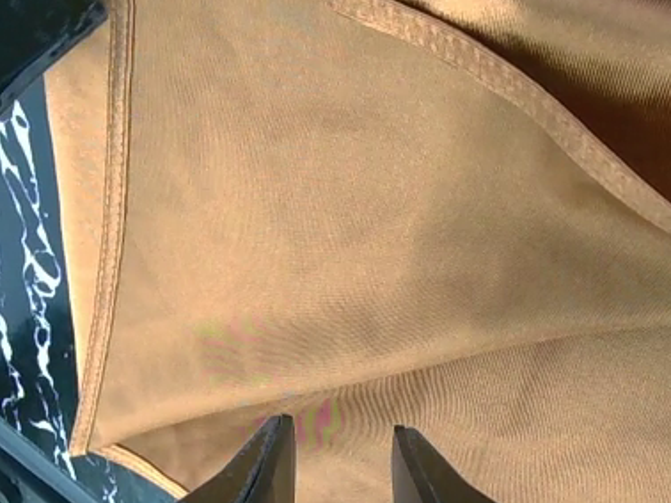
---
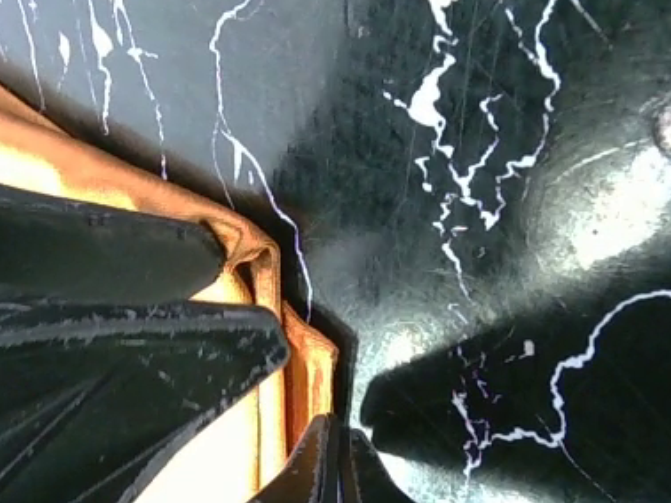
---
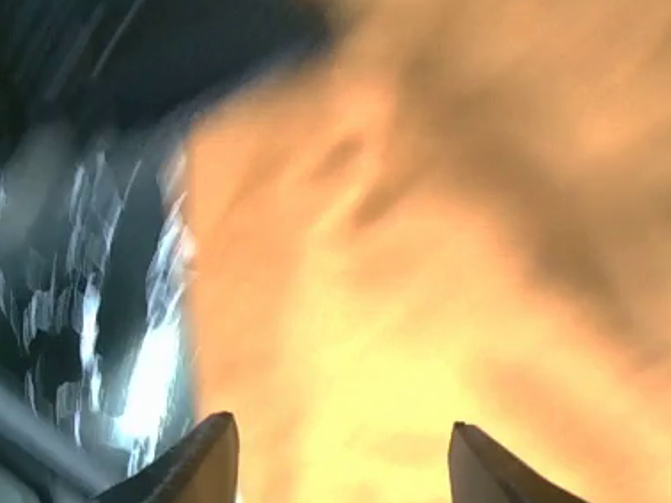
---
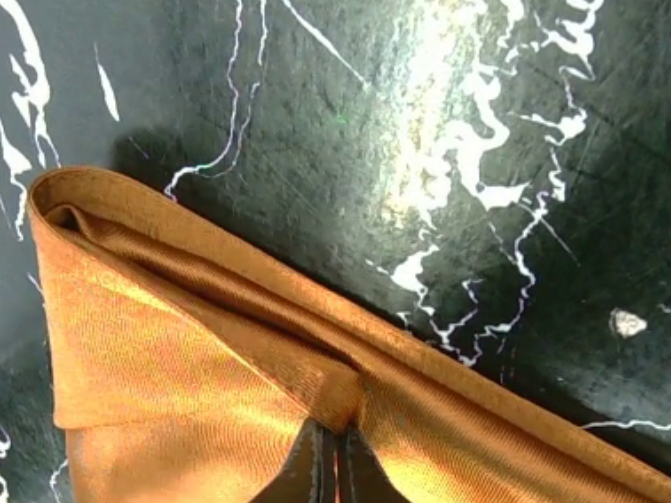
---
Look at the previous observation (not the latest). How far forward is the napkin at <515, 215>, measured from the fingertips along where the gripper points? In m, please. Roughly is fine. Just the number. 0.06
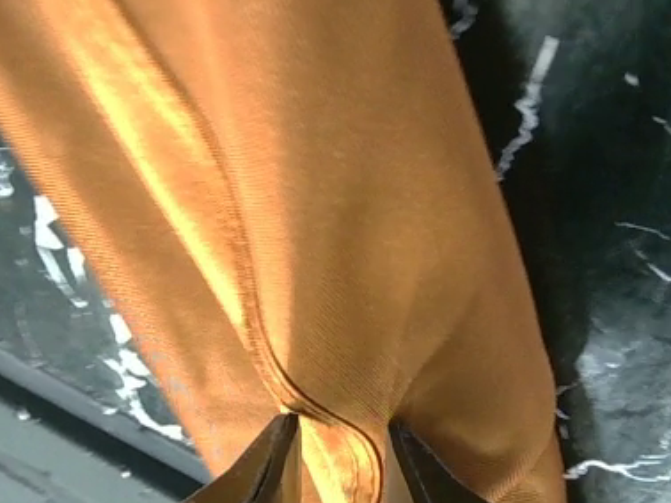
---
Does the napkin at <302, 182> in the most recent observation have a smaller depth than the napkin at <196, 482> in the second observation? Yes
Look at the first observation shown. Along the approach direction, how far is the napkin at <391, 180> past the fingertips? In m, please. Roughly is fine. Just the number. 0.07
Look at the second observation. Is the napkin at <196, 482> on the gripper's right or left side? left
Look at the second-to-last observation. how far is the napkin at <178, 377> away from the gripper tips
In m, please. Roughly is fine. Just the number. 0.04
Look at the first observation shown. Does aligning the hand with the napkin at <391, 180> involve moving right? Yes
